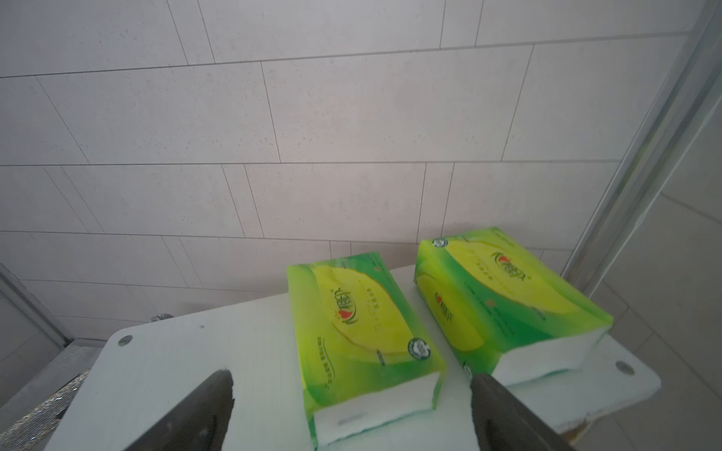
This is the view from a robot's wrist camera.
would 50 millimetres of forward travel leave the gripper short of the green pack at 364,339
yep
Side offset from my fingertips to the green pack at 364,339? Use millimeters. A rough figure will do. Spell it out.
right by nine millimetres
